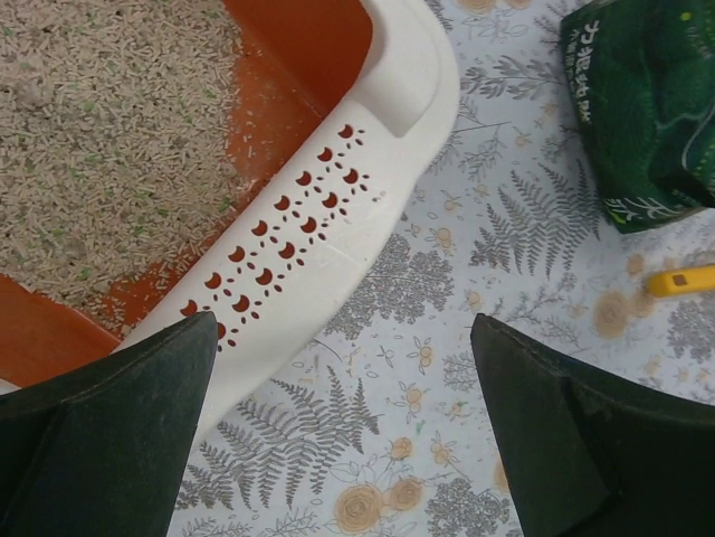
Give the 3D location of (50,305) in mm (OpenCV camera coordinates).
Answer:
(-181, 20, 263)

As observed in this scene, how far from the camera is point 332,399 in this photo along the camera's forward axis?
1.095ft

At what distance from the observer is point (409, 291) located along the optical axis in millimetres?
348

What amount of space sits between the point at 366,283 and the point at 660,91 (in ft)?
0.821

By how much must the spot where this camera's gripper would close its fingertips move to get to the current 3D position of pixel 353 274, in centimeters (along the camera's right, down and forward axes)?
(0.4, -1.7, 6.4)

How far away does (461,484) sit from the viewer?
1.226 feet

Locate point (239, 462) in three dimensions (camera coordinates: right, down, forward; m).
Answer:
(-0.079, 0.137, 0.315)

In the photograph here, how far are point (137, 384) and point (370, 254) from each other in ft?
0.450

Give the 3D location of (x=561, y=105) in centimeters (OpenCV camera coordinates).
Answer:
(18.8, -14.7, 38.3)

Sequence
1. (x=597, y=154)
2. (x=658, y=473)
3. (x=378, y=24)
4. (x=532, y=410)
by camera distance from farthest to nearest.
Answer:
(x=597, y=154), (x=378, y=24), (x=532, y=410), (x=658, y=473)

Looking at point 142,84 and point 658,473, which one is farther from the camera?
point 142,84

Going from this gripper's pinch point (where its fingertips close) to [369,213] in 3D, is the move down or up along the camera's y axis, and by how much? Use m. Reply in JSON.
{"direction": "up", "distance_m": 0.047}

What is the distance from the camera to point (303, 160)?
0.212m

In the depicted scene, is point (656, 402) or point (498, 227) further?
point (498, 227)

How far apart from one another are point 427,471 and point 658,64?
350 mm

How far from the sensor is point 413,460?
358 mm

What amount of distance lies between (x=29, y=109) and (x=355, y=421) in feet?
0.963

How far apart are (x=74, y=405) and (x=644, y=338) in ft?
1.613

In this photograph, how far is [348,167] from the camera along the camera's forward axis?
0.212 metres

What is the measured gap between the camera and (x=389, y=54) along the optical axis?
19.9cm

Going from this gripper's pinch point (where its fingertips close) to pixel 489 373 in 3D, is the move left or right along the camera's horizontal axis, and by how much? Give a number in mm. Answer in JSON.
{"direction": "right", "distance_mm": 44}

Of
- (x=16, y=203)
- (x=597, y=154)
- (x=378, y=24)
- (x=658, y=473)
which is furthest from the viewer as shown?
(x=597, y=154)

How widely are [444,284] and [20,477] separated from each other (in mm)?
321

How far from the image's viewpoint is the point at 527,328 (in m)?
0.385

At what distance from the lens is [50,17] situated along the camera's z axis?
0.806ft

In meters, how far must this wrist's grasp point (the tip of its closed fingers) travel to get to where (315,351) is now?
0.185

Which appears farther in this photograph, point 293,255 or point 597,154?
point 597,154
